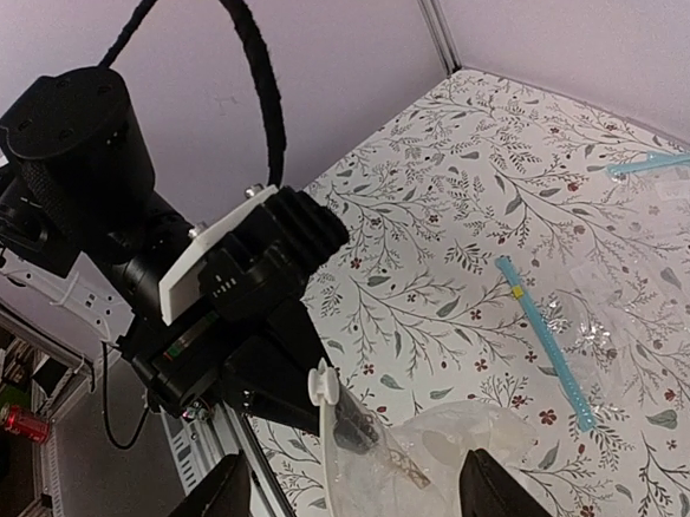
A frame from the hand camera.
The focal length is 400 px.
What's the z-distance of pixel (612, 194) from the camera?
A. 0.658 m
B. 0.442 m
B
How far apart are pixel (488, 130) and pixel (20, 336) in real space, point to point?
A. 7.874 m
B. 1.903 m
C. 0.936 m
D. 3.871 m
C
I wonder if pixel (513, 495) is further away from the camera than pixel (658, 192).
A. Yes
B. No
B
Which of pixel (488, 130) and pixel (609, 211) is the camera farther from?
A. pixel (488, 130)
B. pixel (609, 211)
A
Of pixel (99, 172) and pixel (20, 336), which one is farther from the camera?
A. pixel (99, 172)
B. pixel (20, 336)
B
Find the real distance, not the image one, between pixel (99, 172) and pixel (658, 192).
A. 0.573 m
B. 0.092 m
C. 0.169 m
D. 0.311 m
A
